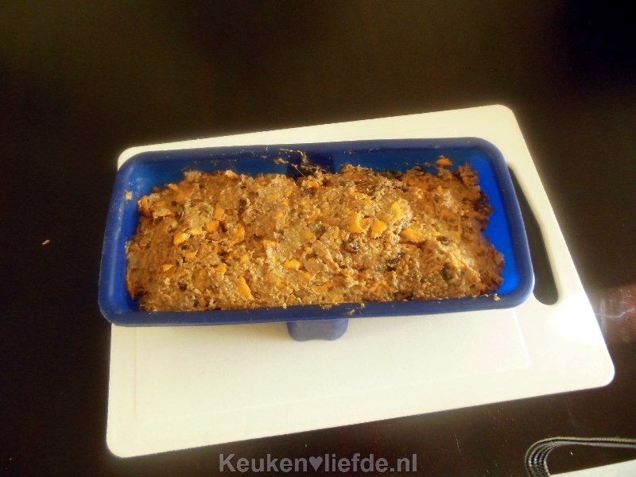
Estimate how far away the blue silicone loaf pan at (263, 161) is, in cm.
33.5
